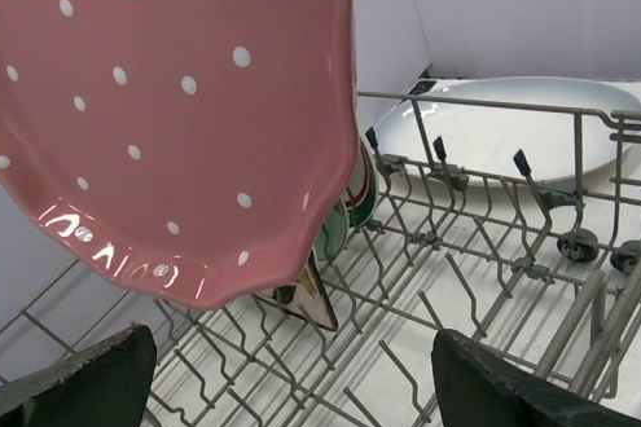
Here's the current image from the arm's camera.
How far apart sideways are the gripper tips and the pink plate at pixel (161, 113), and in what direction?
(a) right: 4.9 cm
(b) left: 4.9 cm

b

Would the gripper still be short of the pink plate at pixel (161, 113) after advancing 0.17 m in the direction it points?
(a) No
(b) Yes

a

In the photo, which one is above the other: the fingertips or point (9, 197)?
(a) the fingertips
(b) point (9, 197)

b

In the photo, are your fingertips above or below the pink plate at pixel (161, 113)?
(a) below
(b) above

a

